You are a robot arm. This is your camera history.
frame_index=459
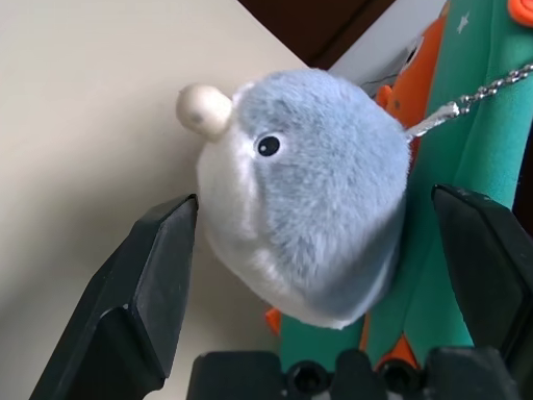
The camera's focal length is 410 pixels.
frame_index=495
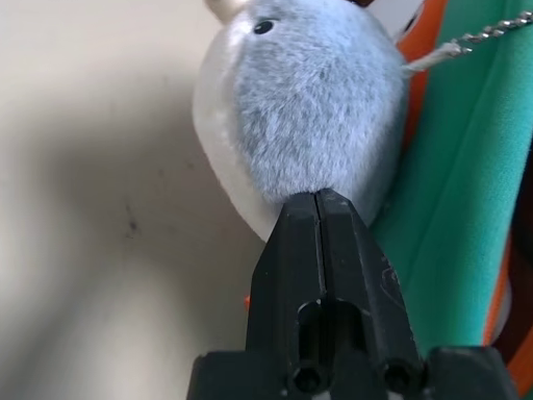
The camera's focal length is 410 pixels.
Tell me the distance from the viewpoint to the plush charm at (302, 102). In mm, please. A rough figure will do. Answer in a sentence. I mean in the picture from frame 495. The scene depth at the plush charm at (302, 102) is 121 millimetres.
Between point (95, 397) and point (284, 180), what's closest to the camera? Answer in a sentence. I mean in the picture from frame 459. Of the two, point (95, 397) and point (284, 180), the one nearest the camera is point (95, 397).
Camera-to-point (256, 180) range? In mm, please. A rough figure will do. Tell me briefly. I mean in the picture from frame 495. The camera sees point (256, 180) at a depth of 120 millimetres.
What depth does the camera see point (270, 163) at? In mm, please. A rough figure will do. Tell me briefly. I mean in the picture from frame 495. Point (270, 163) lies at roughly 120 millimetres from the camera.
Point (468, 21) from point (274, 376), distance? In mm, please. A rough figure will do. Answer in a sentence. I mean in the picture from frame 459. Taking depth into account, point (468, 21) and point (274, 376) are 125 millimetres apart.
